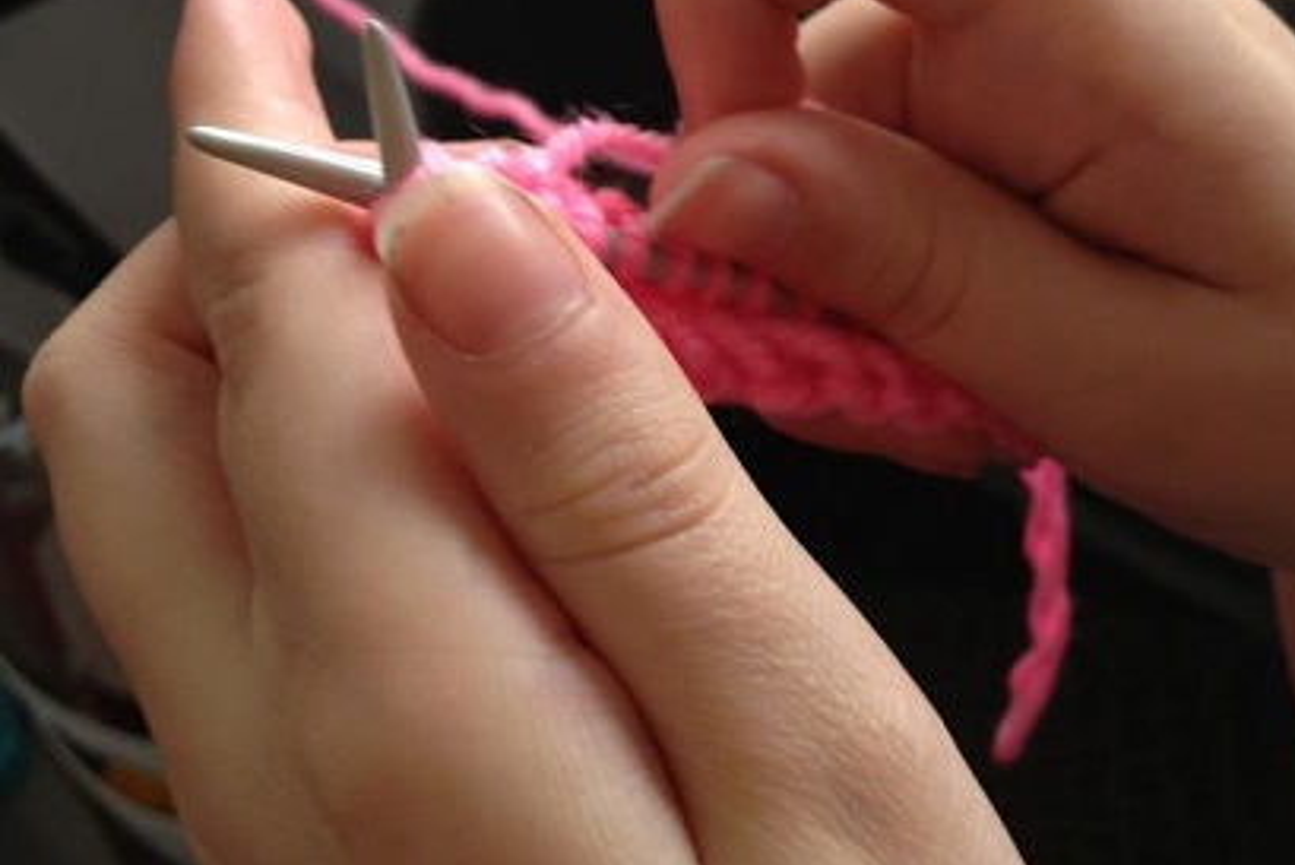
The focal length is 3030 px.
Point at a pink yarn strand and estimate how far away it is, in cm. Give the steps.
Location: (1040, 609)
Edges: (1021, 755), (1055, 461)
Size in pixels = √((1055 - 1021)² + (755 - 461)²) = 296 px
Actual size ≈ 2.9 cm
Distance = focal length × actual size / size in pixels = 3030 × 2.9 / 296 = 29.7 cm
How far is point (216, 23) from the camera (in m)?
0.261
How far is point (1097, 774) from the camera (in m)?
0.352
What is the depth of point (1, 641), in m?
0.373
